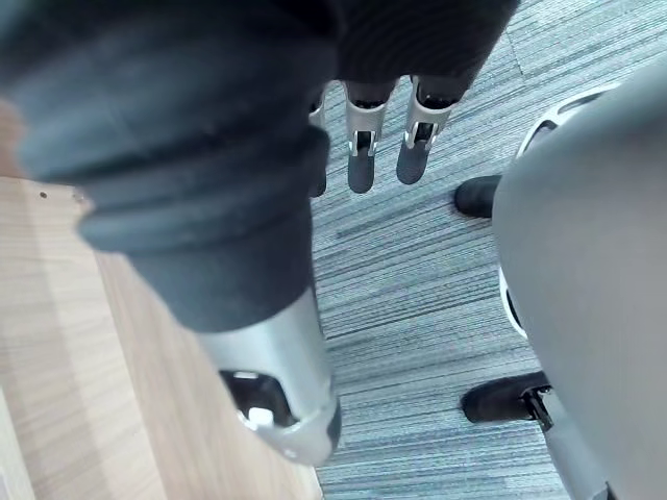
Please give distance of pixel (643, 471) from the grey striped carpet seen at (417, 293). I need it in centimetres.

44.2 centimetres

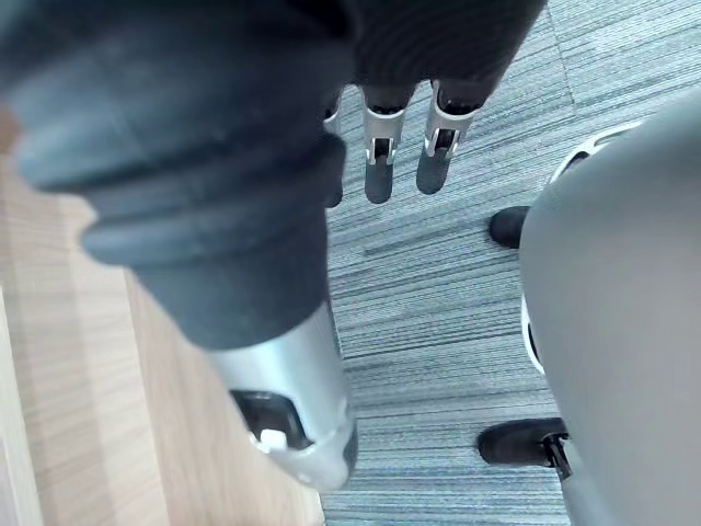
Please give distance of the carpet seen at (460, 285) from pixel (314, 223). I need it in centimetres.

54.9 centimetres

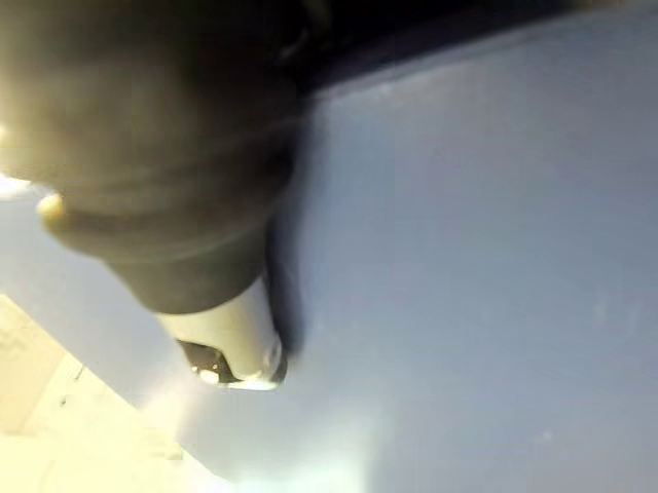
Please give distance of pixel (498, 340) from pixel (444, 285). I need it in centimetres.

2.7 centimetres

